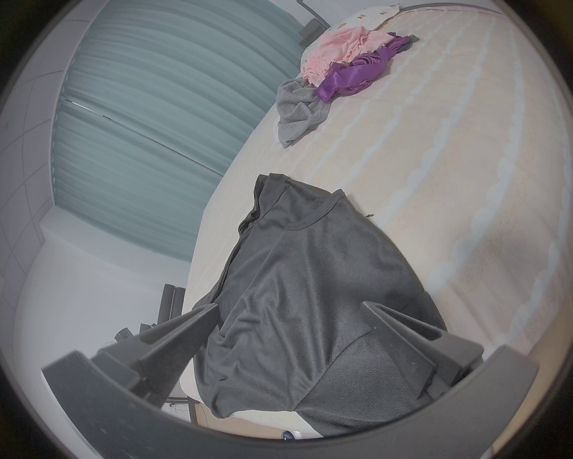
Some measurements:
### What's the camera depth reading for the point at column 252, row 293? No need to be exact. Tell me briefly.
Approximately 251 mm.

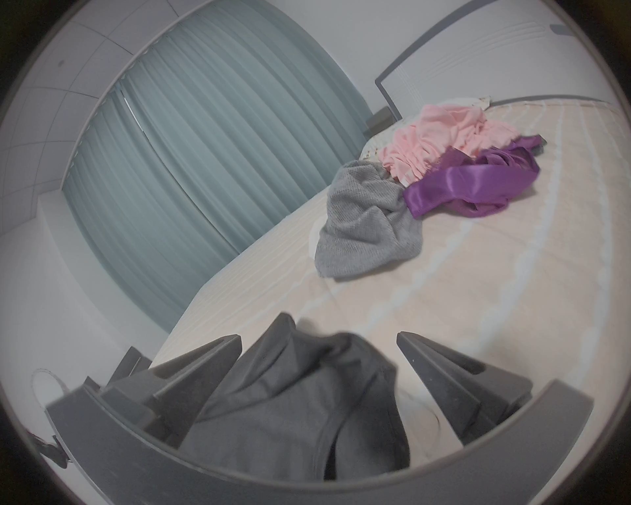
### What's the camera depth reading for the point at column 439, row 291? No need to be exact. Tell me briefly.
Approximately 123 mm.

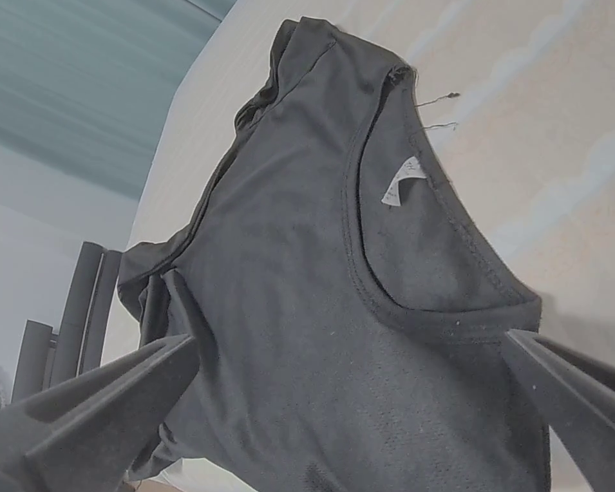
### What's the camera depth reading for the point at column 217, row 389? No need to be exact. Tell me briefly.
Approximately 269 mm.

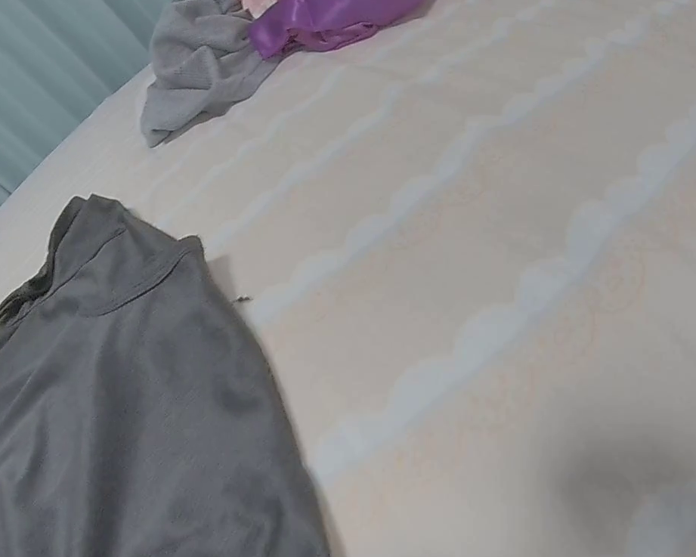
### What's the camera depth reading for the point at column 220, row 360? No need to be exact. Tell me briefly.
Approximately 154 mm.

